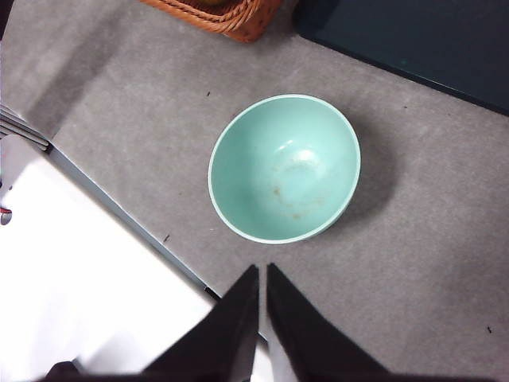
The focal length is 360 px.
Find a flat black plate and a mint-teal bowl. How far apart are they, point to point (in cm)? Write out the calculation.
Flat black plate: pixel (413, 40), depth ≈ 31.9 cm
Mint-teal bowl: pixel (284, 167), depth ≈ 32.7 cm
Gap across the image ≈ 15.9 cm
Depth gap = 32.7 - 31.9 = 0.8 cm
Total distance = sqrt(gap across the image^2 + depth gap^2) = sqrt(15.9^2 + 0.8^2) = 15.9 cm
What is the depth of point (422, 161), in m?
0.291
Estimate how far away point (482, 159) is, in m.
0.276
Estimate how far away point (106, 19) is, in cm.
47.9
